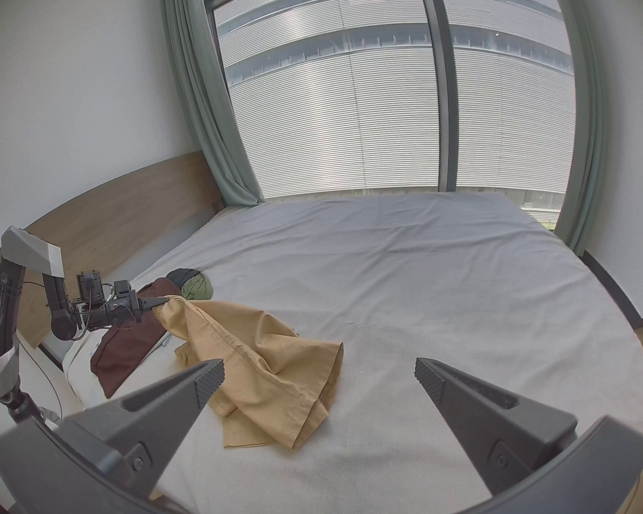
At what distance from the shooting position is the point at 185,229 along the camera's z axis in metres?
1.190

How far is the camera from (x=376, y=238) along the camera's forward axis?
77.6cm

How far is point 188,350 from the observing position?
445mm

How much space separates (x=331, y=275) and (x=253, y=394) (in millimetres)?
395

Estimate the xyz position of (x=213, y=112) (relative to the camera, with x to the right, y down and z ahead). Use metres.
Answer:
(-0.705, -0.952, 1.086)

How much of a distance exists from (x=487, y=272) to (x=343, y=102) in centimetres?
121.3

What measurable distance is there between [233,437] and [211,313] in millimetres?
264

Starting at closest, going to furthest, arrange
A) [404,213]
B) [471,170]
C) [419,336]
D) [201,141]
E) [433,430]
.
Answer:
[433,430] < [419,336] < [404,213] < [471,170] < [201,141]

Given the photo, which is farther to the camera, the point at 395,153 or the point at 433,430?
the point at 395,153

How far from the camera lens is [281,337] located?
388mm

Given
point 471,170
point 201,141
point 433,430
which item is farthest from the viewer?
point 201,141

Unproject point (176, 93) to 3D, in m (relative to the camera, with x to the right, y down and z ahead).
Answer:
(-1.037, -1.179, 1.041)

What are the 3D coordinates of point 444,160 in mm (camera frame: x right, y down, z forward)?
(771, -602, 1106)

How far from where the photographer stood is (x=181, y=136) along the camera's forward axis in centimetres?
115.4

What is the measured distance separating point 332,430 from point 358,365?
0.133 meters

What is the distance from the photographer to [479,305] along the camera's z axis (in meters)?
0.429

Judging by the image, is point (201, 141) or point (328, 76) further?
point (201, 141)

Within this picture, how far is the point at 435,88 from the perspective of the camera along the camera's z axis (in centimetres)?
95.0

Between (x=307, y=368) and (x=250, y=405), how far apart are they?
0.406ft

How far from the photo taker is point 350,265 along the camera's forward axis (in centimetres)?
65.8

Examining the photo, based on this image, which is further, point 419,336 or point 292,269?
point 292,269

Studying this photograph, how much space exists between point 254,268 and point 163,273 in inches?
19.19

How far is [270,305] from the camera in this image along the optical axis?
0.560 meters
